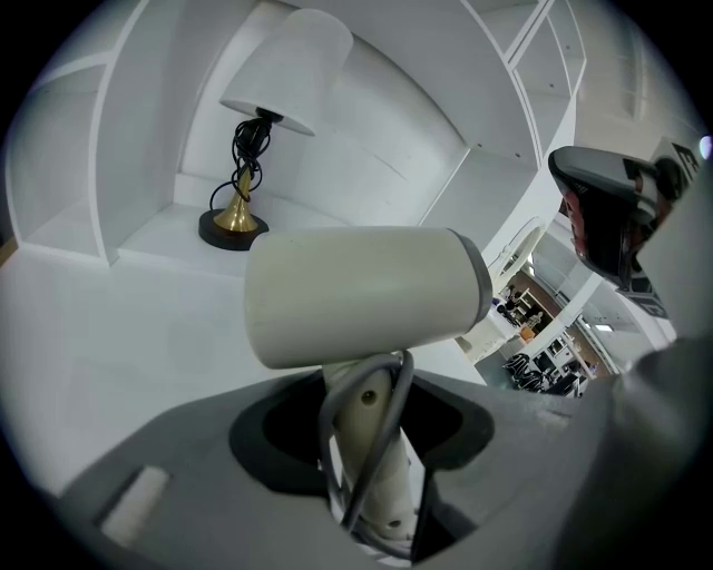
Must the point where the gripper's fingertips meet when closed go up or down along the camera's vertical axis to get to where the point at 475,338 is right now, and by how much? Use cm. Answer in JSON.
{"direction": "down", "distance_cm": 25.8}

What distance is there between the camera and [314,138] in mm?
286

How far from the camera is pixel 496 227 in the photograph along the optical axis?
34.6 centimetres

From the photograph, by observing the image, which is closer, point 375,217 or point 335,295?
point 335,295

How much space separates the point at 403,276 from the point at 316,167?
1.306 feet

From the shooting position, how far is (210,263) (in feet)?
0.66

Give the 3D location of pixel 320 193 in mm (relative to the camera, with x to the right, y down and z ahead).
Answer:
(-94, -237, 377)

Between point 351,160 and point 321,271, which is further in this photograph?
point 351,160

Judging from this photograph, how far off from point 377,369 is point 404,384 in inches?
0.64

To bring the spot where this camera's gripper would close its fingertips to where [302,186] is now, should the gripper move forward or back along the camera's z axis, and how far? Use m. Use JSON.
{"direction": "forward", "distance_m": 0.240}

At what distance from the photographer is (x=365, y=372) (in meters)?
0.07

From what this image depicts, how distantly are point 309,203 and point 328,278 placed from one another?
0.40 meters

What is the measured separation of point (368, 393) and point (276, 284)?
0.06 meters

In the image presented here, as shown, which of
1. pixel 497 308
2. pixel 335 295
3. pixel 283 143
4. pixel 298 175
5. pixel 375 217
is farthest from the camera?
pixel 497 308

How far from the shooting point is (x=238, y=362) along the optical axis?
14.5 cm

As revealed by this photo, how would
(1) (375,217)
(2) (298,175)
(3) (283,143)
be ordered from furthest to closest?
(1) (375,217) > (2) (298,175) > (3) (283,143)

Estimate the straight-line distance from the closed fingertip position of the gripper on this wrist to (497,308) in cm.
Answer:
148.5

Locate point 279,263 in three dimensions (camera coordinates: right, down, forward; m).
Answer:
(-0.032, -0.010, 0.063)

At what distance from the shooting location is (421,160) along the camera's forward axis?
0.40 meters

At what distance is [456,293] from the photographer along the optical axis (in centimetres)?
7.2

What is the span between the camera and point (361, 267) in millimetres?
67

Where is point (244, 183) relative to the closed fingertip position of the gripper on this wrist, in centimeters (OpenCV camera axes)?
(-19.2, -22.5, 10.5)

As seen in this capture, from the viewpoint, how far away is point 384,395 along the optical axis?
69mm

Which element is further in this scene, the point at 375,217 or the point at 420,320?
the point at 375,217

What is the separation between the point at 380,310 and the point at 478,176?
575 mm

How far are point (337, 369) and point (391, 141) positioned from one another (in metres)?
0.50

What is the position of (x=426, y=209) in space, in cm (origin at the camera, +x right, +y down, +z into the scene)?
(23.2, -27.1, 51.9)
